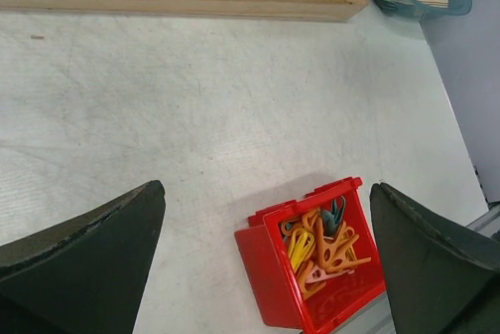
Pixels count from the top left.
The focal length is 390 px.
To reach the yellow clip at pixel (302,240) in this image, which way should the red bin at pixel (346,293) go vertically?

up

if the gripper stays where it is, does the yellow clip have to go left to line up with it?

yes

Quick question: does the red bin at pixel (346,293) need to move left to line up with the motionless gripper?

yes

